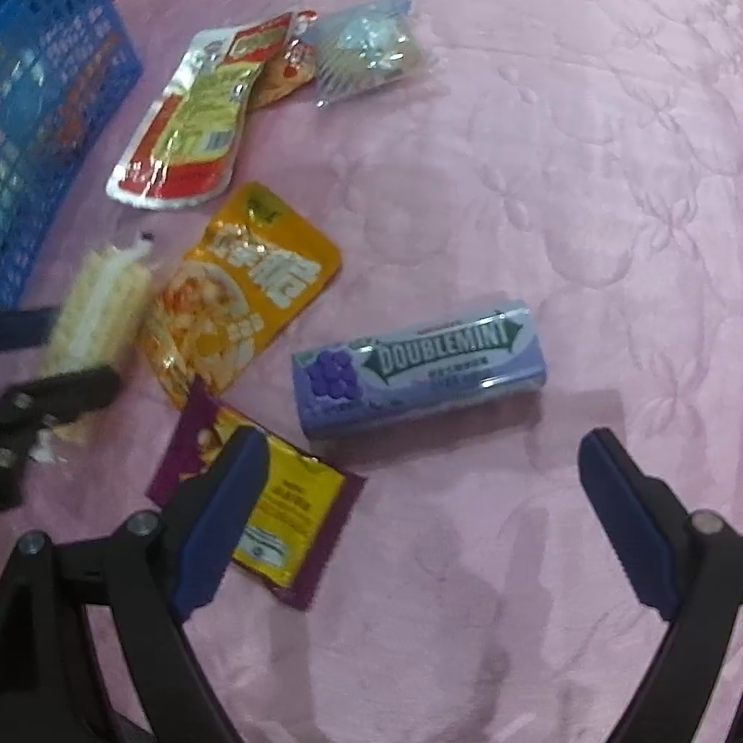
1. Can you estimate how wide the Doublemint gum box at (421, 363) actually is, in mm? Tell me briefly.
The Doublemint gum box at (421, 363) measures 27 mm across.
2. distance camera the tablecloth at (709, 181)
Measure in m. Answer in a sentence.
The tablecloth at (709, 181) appears at a camera distance of 0.165 m.
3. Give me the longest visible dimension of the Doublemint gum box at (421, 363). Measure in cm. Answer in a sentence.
In real life, the Doublemint gum box at (421, 363) is about 7.5 cm long.
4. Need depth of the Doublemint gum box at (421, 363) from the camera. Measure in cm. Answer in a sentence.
The depth of the Doublemint gum box at (421, 363) is 12.7 cm.
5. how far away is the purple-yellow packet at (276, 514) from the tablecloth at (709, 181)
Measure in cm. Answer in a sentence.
The segment joining the tablecloth at (709, 181) and the purple-yellow packet at (276, 514) has a length of 21.9 cm.
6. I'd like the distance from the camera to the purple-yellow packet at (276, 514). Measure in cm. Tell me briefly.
The depth of the purple-yellow packet at (276, 514) is 12.2 cm.
